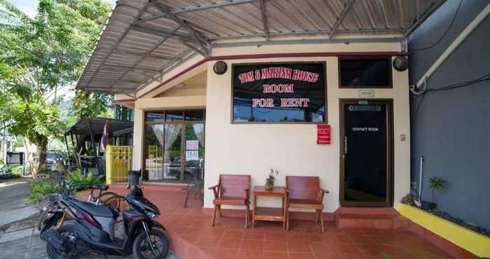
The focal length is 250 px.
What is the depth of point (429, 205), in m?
3.674
